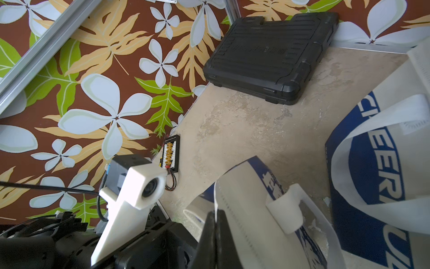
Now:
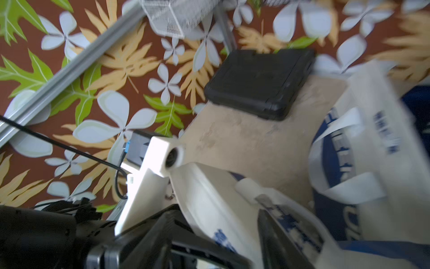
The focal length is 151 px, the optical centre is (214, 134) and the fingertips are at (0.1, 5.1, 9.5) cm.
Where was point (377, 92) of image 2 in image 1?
out of view
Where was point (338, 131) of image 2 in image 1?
[382, 126]
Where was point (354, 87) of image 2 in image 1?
[417, 65]
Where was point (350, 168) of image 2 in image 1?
[395, 175]
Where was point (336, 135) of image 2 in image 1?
[375, 129]
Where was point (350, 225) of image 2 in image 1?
[393, 249]
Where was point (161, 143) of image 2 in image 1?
[138, 176]
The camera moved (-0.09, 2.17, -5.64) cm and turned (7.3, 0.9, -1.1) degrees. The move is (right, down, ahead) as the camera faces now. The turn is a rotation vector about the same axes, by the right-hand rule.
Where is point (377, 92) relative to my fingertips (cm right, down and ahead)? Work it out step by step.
Same point in image 1: out of view, so can't triangulate
Estimated depth ~ 17.9 cm
Right of the camera ~ 19.5 cm
Down from the camera ~ -4.7 cm
Offset = (right, down, depth) - fingertips = (19.5, -4.7, 17.9) - (0.1, 5.1, 9.5) = (19.4, -9.8, 8.4) cm
Would the fingertips close on that exact spot? no
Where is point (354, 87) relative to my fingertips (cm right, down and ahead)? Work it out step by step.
Same point in image 1: (417, 65)
Lens distortion: small
With the camera's turn undone = (417, 65) rotated by (-7.3, -0.9, 1.1) degrees = (403, 92)
Parallax in x = 403 - 354 = 49 px
Pixels from centre = 403 - 214 = 189 px
Depth = (focal length * move right - pixels from centre * move ahead) / parallax = (151 * (-0.09) - 189 * (-5.64)) / 49 = (-13.59 - (-1065.96)) / 49 = 1052.37 / 49 = 21.5 cm
Right of the camera ~ 20.1 cm
Down from the camera ~ -6.3 cm
Offset = (right, down, depth) - fingertips = (20.1, -6.3, 21.5) - (0.1, 5.1, 9.5) = (20.0, -11.4, 12.0) cm
Would the fingertips close on that exact spot? no
